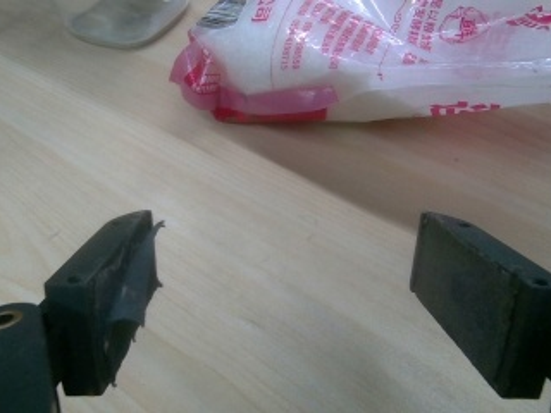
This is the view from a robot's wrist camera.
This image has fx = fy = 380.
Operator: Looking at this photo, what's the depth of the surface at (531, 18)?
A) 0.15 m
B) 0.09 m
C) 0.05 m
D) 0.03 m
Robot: A) 0.15 m
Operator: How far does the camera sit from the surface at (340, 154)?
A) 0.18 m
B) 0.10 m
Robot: A) 0.18 m
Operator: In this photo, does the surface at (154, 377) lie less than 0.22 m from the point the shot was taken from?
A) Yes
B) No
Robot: A) Yes
